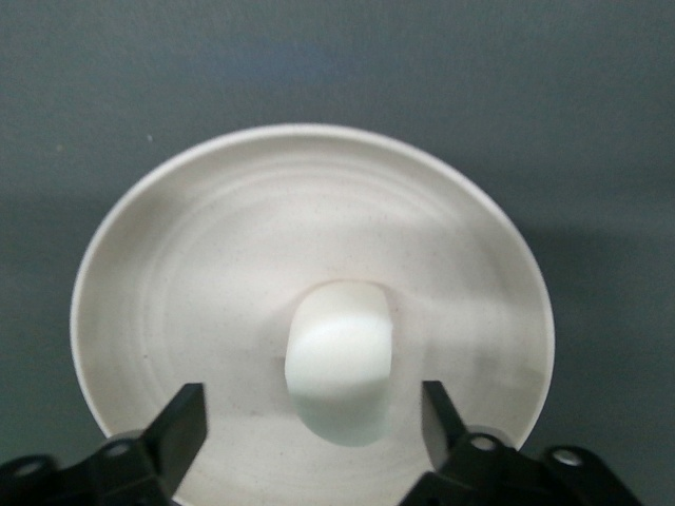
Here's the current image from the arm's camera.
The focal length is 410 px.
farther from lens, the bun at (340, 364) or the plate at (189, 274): plate
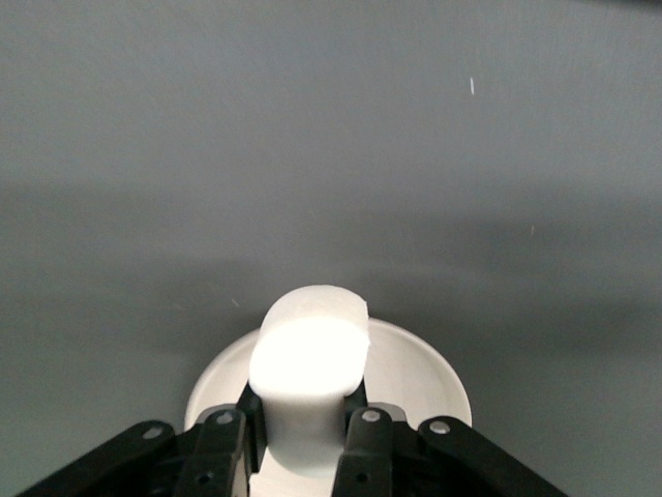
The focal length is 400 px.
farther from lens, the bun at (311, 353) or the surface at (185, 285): surface at (185, 285)
